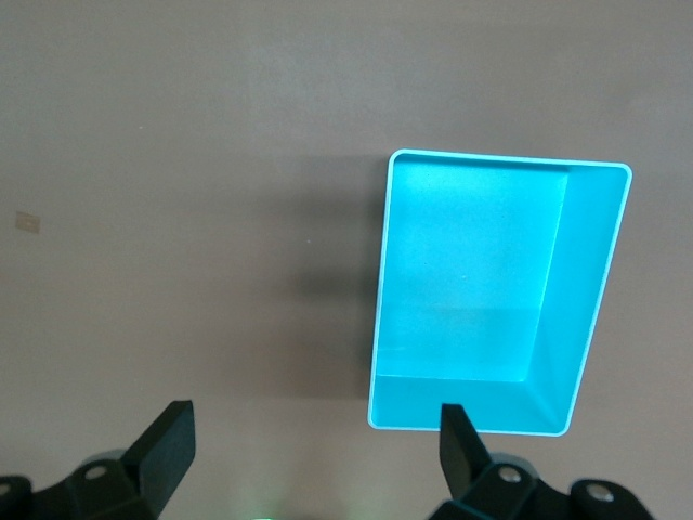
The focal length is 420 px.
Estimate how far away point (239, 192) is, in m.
0.511
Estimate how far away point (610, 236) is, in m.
0.429
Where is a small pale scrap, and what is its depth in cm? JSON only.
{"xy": [27, 222], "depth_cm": 52.0}
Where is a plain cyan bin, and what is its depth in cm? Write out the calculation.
Position in the image: (499, 244)
Opposite edges: (489, 432), (510, 157)
Size in pixels = sqrt((510 - 489)^2 + (432 - 157)^2) = 276 px
Physical size ≈ 32.9 cm
Distance = focal length * physical size / size in pixels = 420 * 32.9 / 276 = 50.1 cm
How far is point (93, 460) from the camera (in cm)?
10.9
